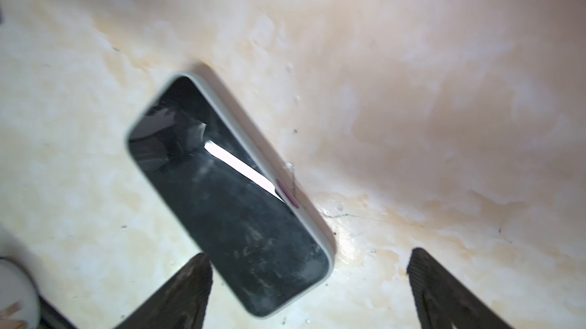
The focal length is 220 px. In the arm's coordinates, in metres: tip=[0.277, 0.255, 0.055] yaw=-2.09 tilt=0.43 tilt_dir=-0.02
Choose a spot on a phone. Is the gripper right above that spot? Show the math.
Phone: at (202, 152)
Where the gripper would land: (322, 213)
Error right in the image ≈ -0.075 m
Error up in the image ≈ 0.035 m
Image right, in the arm's axes = (cos(yaw), sin(yaw)) = (cos(-2.09), sin(-2.09)) = (-0.496, -0.868)
Image up, in the arm's axes = (-sin(yaw), cos(yaw)) = (0.868, -0.496)
Move = error right × image right + error up × image up = -0.075 × (-0.496, -0.868) + 0.035 × (0.868, -0.496) = (0.068, 0.048) m
New position = tip + move = (0.277, 0.255) + (0.068, 0.048) = (0.345, 0.303) m
Distance to move = √(0.068² + 0.048²) = 0.083 m
Lined up (within 0.02 m)? 0.083 ≥ 0.02, so no
